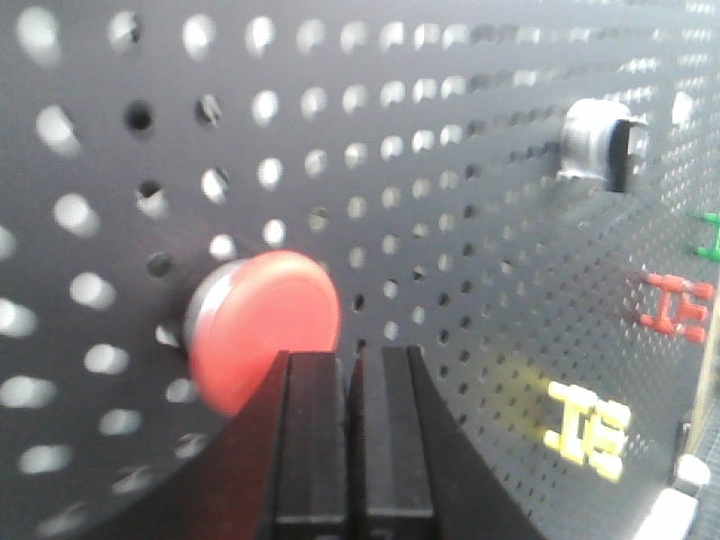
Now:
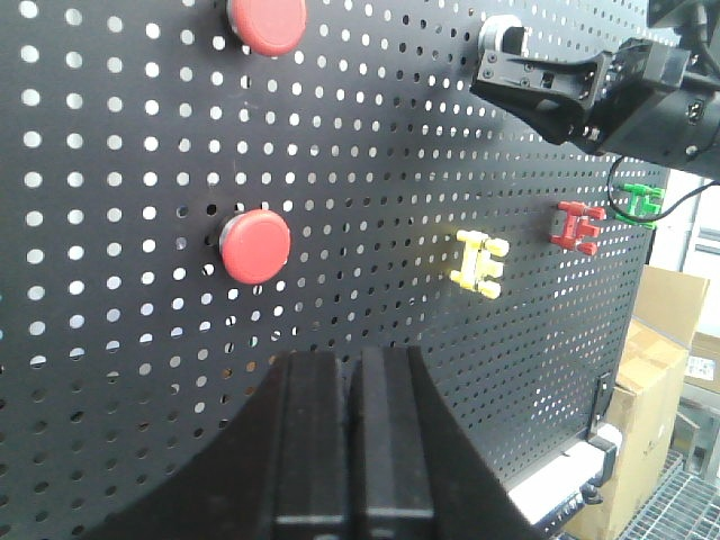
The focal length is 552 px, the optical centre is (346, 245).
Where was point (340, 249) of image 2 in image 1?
hidden
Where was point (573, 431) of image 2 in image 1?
[656, 482]
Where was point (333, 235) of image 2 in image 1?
hidden
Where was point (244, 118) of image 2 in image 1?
hidden
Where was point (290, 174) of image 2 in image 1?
hidden
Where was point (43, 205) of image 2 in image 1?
out of view
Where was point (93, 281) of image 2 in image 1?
out of view
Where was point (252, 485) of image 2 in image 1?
on the gripper
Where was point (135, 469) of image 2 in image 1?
out of view
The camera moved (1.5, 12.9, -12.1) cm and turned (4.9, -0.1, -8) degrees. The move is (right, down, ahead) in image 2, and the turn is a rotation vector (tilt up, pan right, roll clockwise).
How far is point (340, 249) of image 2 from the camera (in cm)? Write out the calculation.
In image 1: hidden, so can't triangulate
Depth ≈ 34.7 cm
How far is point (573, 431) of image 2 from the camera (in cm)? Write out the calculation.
In image 1: (656, 482)
Lens distortion: small
Without the rotation = (656, 482) rotated by (-4.9, 0.1, 8) degrees = (630, 584)
Disparity in y = 584 - 431 = 153 px
Pixels from centre = 584 - 245 = 339 px
Depth = (focal length · move down - pixels from centre · move ahead) / disparity = (552 · 12.9 - 339 · (-12.1)) / 153 = (7120.8 - (-4101.9)) / 153 = 11222.7 / 153 = 73.4 cm
